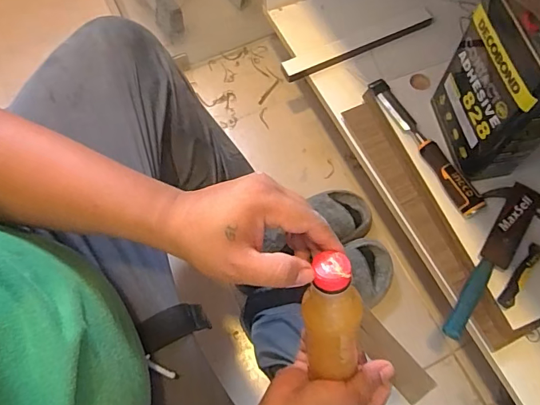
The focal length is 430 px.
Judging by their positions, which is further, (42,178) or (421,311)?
(421,311)

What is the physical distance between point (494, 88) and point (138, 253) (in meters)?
0.48

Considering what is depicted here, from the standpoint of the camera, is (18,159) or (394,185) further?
(394,185)

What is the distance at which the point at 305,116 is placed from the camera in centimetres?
94.7

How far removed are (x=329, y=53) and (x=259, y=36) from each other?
0.29 metres

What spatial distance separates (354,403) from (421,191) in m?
0.39

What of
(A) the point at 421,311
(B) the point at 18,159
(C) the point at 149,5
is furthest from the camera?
(C) the point at 149,5

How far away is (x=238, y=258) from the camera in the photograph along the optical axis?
0.996 ft

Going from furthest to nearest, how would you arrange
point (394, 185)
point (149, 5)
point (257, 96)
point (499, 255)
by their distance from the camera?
point (149, 5), point (257, 96), point (394, 185), point (499, 255)

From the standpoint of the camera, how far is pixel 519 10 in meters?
0.48

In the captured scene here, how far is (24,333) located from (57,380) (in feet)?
0.12

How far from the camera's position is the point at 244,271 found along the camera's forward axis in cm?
30.2

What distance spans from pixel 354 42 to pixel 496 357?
59.0 centimetres

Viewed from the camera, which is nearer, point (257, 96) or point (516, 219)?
point (516, 219)

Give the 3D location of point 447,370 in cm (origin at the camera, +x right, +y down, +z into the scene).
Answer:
(30.8, 29.0, 74.1)

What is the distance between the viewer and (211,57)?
1010 millimetres

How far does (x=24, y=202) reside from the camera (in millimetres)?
333

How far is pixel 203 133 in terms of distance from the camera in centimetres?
62.2

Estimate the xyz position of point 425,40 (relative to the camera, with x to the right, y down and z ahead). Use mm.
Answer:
(327, -340, 883)

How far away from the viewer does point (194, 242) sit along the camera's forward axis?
0.31 m

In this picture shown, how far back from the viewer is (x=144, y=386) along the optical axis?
14.38 inches

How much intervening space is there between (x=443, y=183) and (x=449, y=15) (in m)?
0.43

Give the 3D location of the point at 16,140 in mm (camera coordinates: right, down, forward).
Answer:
(-194, -48, 332)
